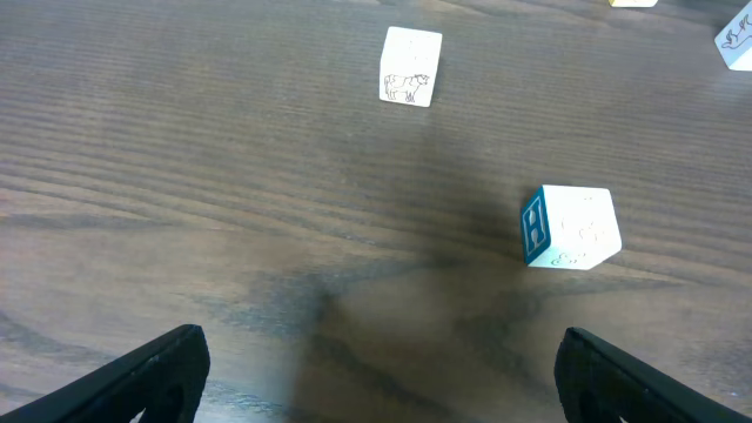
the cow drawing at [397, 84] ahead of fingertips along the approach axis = 15 centimetres
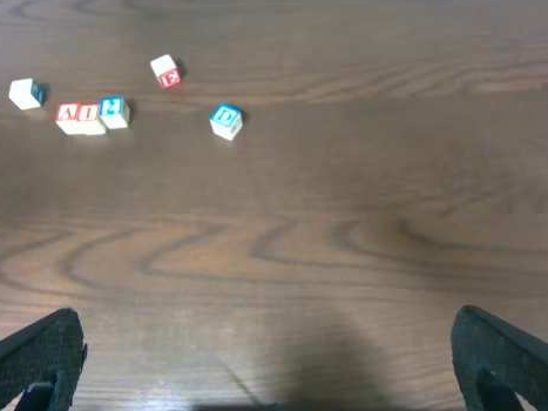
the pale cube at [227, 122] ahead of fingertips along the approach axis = 41 centimetres
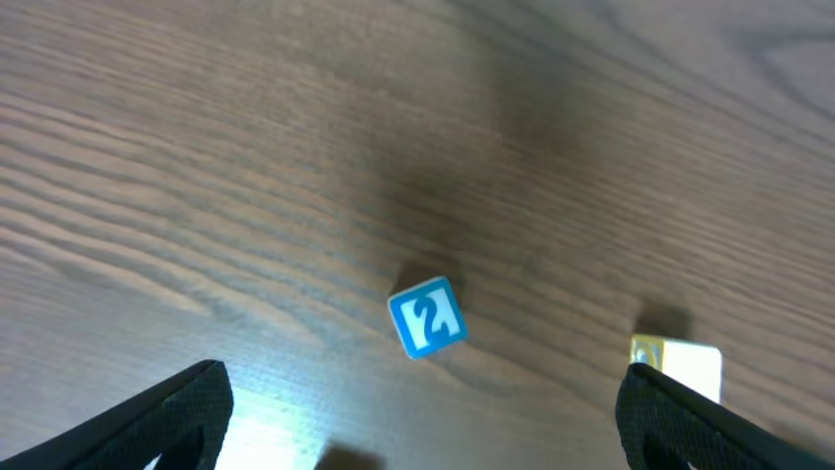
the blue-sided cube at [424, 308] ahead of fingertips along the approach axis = 9 centimetres
